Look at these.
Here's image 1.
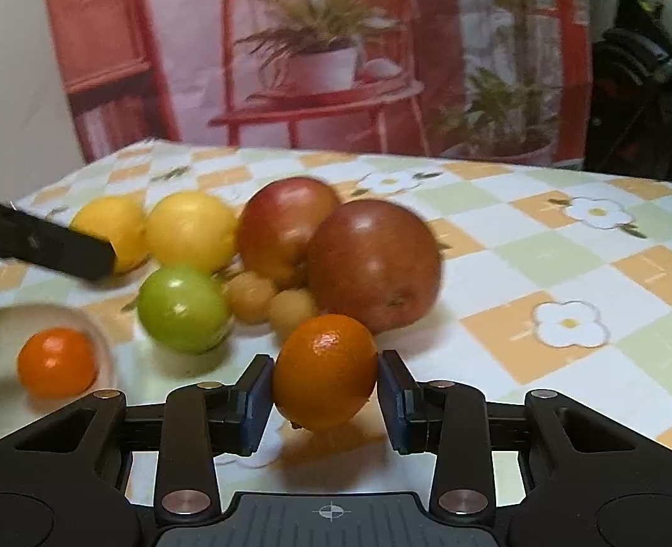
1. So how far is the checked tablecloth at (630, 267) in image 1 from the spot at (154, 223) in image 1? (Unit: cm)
29.5 cm.
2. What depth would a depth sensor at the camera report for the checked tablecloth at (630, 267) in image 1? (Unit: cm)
24.5 cm.
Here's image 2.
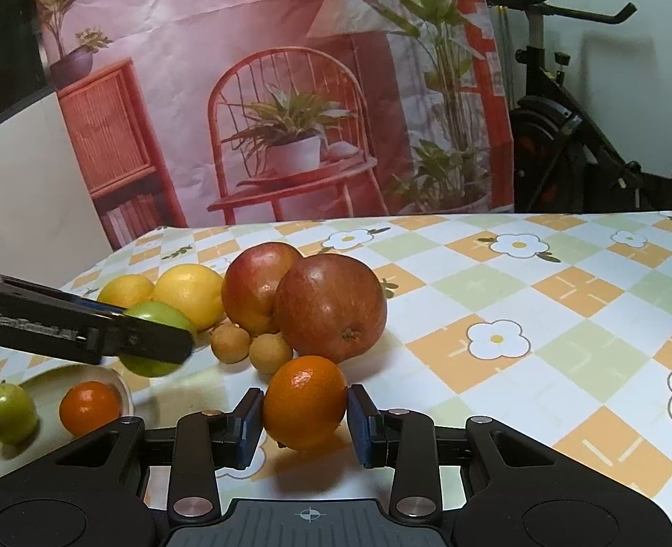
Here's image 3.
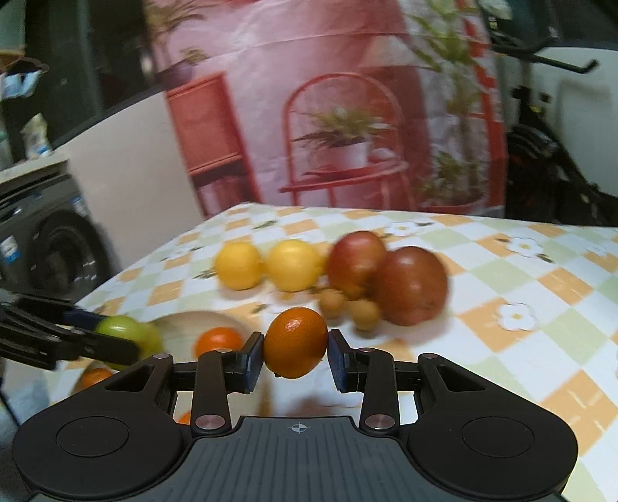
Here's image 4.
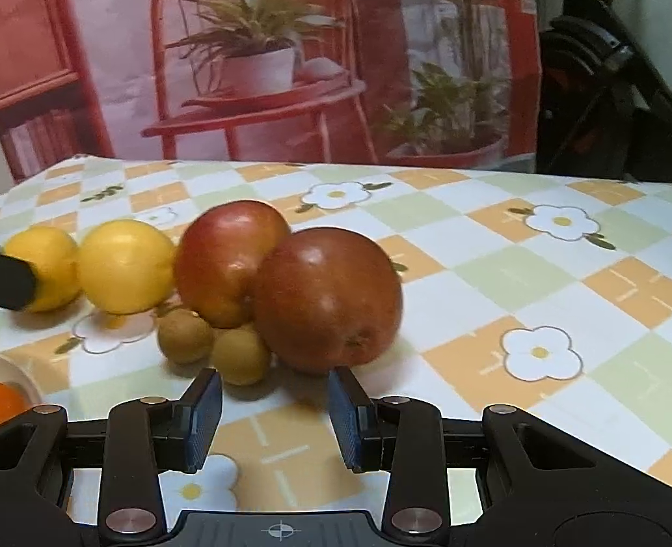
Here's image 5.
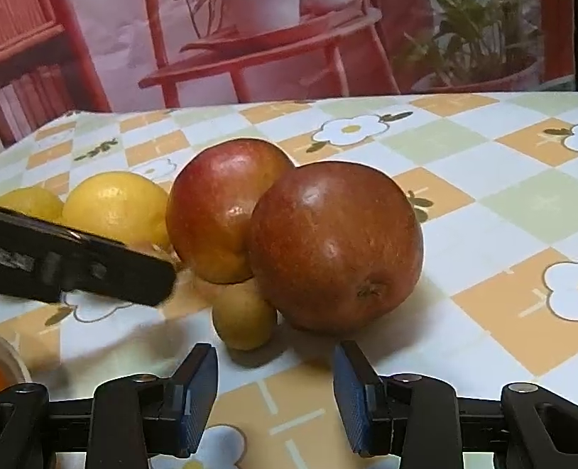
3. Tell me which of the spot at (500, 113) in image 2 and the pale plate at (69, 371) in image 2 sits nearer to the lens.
The pale plate at (69, 371) in image 2.
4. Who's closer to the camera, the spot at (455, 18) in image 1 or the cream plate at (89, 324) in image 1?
The cream plate at (89, 324) in image 1.
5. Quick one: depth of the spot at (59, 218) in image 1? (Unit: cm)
43.1 cm.
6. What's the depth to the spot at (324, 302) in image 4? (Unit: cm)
18.7 cm.
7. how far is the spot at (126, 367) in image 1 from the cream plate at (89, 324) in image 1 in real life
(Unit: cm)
3.0 cm.
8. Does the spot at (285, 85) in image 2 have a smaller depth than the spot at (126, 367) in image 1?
No.
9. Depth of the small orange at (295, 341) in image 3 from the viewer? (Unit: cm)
13.4 cm.
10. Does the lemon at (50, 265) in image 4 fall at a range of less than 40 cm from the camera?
Yes.
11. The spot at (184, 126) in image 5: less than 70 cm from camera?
Yes.
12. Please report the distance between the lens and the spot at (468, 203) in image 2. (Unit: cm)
113.8 cm.
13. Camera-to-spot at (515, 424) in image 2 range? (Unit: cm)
15.3 cm.
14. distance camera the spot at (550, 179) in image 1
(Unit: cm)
37.0 cm.
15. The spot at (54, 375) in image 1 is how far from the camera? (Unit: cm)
18.7 cm.
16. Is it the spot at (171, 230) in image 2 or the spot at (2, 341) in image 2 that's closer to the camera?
The spot at (2, 341) in image 2.
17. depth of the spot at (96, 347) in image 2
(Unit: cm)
12.8 cm.
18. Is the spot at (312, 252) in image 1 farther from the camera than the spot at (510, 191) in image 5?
No.
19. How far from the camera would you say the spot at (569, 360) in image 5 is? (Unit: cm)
16.0 cm.
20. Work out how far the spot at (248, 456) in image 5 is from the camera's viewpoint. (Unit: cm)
16.4 cm.
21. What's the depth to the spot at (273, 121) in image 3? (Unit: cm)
81.2 cm.
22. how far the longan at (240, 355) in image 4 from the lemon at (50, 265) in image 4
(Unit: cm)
14.9 cm.
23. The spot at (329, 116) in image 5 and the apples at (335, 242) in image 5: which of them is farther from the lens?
The spot at (329, 116) in image 5.
